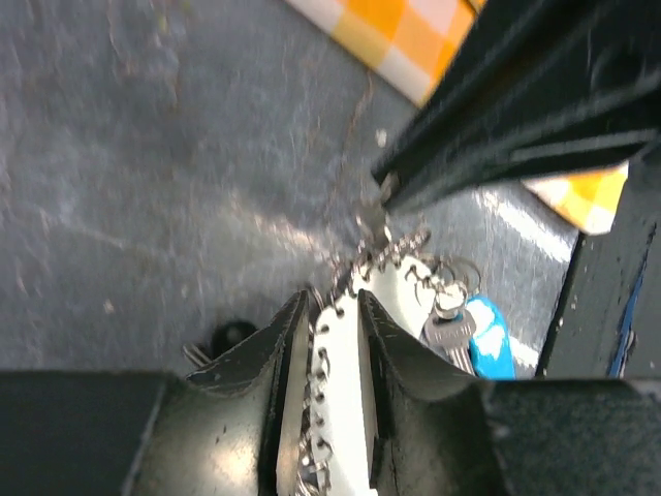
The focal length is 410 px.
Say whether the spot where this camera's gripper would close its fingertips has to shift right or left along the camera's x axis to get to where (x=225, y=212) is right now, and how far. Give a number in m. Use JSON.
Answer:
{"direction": "left", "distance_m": 0.043}

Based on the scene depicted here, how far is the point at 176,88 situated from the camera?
0.154 m

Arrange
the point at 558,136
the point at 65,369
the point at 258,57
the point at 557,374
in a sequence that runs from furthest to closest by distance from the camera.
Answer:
the point at 557,374 > the point at 258,57 > the point at 65,369 > the point at 558,136

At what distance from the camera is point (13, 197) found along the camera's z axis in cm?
13.2

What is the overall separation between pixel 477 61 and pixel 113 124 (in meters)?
0.124

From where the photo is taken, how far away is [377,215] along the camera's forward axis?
0.187 metres

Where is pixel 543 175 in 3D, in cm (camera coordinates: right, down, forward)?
(6.9, -2.5, 13.4)

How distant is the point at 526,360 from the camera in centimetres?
23.2

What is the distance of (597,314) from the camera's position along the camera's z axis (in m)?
0.259

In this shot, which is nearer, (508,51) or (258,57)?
(508,51)

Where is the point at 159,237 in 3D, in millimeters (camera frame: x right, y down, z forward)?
(-66, -5, 151)

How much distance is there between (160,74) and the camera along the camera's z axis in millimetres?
152

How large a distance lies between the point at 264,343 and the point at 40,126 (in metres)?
0.112

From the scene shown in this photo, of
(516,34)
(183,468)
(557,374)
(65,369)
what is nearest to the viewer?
(183,468)

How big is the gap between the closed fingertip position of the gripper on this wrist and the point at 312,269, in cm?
3.1

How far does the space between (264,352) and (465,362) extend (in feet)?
0.470

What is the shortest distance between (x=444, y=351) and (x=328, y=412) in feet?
0.221

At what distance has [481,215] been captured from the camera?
0.720 feet

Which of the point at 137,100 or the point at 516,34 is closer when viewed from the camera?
the point at 516,34

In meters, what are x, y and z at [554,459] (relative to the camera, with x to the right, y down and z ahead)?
(0.016, 0.015, 0.030)

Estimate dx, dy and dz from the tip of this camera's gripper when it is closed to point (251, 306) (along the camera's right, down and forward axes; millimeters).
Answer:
(-33, 5, 16)

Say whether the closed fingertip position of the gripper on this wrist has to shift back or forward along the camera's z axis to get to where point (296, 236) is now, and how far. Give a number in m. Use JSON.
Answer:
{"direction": "forward", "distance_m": 0.025}

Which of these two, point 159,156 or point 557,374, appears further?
point 557,374

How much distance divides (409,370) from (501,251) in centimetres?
16.6

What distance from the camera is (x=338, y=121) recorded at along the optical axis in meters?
0.184

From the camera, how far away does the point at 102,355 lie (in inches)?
5.59

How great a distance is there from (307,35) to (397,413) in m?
0.167
